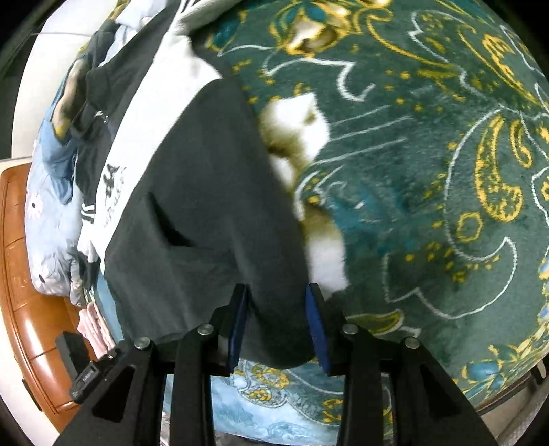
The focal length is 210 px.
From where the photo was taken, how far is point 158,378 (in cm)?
5.5

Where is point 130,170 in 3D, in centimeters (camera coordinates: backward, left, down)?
(-18.8, 15.7, -6.0)

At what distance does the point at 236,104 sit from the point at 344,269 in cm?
12.7

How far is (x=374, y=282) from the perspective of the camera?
104 millimetres

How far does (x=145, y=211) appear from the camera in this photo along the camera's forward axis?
16.7 centimetres

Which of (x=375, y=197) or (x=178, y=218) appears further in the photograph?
(x=178, y=218)

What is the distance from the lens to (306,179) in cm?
11.7

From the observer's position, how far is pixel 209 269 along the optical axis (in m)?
0.143

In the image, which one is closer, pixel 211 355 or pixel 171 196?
pixel 211 355

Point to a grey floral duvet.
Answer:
(51, 213)

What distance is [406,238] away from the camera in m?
0.094

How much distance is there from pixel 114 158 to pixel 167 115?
0.130 m

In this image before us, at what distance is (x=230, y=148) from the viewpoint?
0.129 m

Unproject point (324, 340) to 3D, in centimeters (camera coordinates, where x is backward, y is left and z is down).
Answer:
(-7.3, -2.0, 4.7)

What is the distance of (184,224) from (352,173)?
4.79 inches

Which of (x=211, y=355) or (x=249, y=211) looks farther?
(x=249, y=211)

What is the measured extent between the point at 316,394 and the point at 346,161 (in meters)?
0.173

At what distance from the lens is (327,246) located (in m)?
0.115
